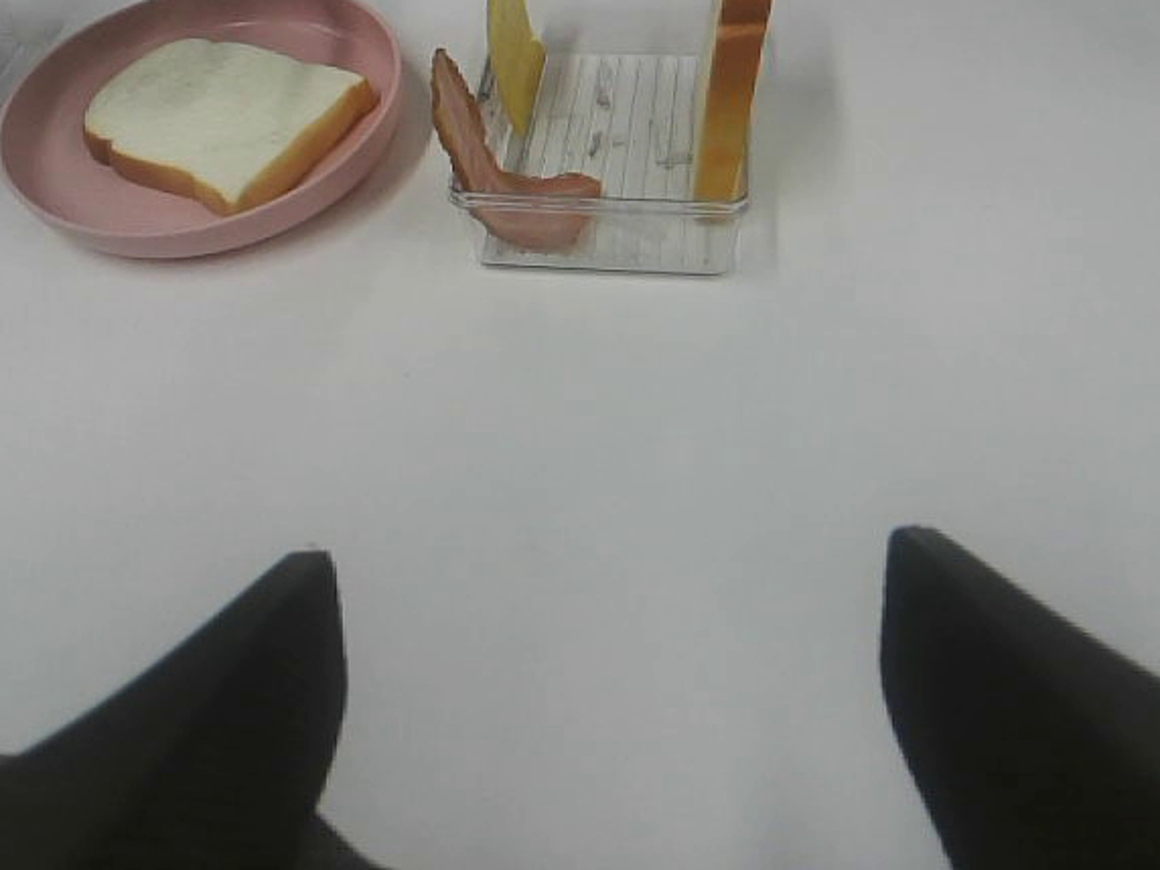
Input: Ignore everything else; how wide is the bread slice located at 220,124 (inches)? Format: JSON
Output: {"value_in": 5.1}
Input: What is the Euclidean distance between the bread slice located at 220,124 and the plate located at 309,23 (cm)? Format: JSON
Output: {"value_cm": 10.9}
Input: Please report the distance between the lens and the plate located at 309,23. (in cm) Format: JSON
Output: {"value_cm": 59.0}
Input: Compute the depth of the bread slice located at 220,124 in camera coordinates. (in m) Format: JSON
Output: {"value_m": 0.514}
